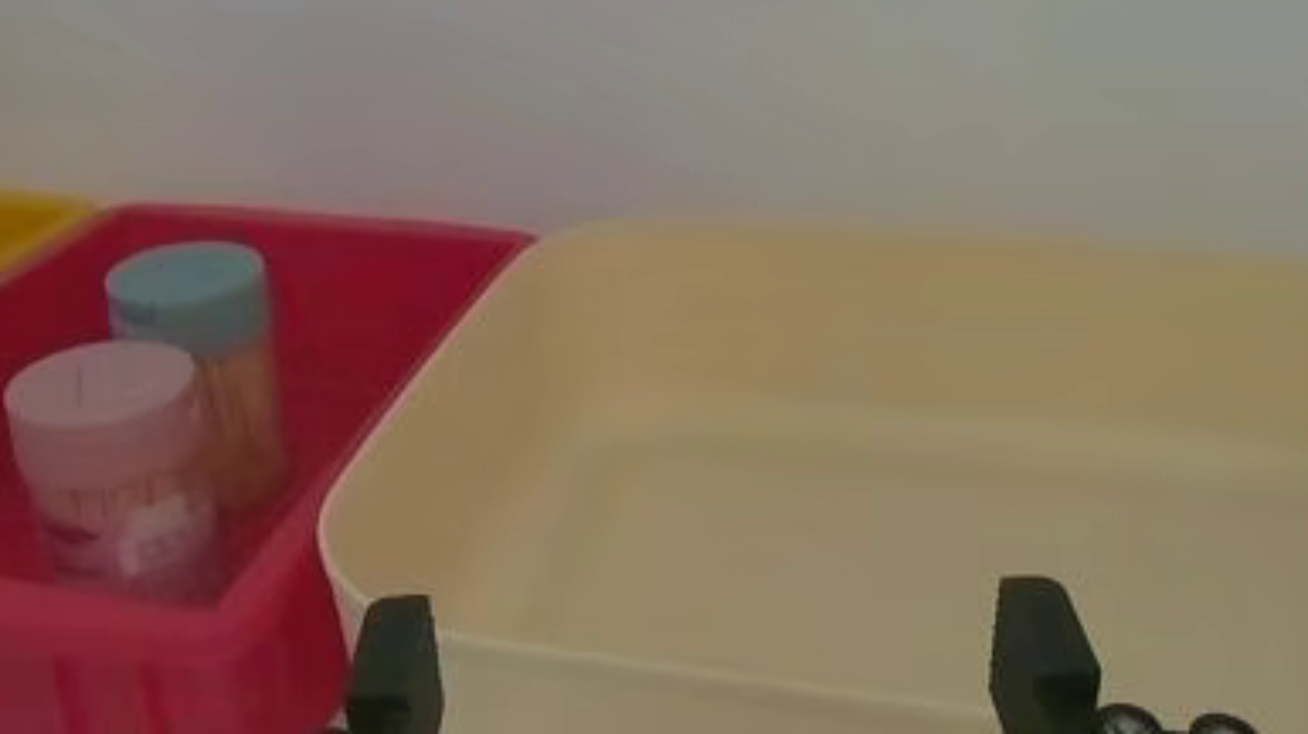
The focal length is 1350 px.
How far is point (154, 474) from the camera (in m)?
0.36
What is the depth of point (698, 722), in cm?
26.4
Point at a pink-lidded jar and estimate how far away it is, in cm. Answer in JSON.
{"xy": [103, 412], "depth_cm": 35.2}
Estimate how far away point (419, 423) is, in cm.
37.5
